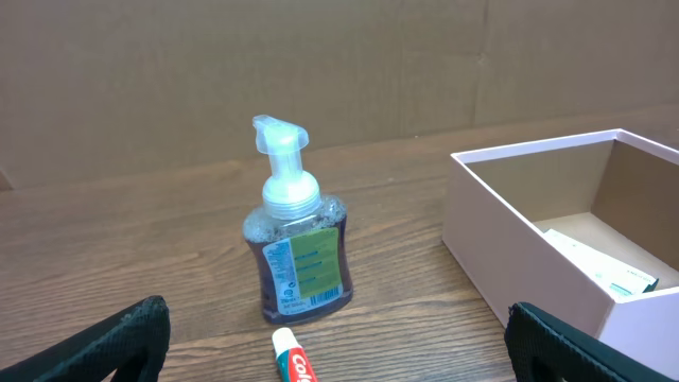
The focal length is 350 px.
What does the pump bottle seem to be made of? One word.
Plastic
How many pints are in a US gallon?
Eight pints
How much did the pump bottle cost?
I can't tell its price from the photo.
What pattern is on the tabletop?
Brown wood grain
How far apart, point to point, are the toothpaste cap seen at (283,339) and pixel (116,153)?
48.4 cm
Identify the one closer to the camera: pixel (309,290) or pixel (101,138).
pixel (309,290)
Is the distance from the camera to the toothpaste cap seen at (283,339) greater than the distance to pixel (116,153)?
no
